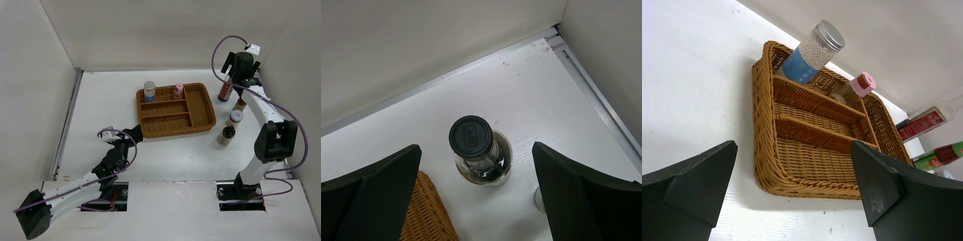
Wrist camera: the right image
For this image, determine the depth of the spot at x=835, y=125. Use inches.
18.1 inches
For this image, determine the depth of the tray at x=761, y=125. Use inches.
11.3 inches
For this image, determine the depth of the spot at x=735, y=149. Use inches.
6.1 inches
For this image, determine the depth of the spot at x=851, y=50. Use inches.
26.3 inches
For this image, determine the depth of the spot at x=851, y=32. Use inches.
24.2 inches
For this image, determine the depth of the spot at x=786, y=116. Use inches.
11.3 inches
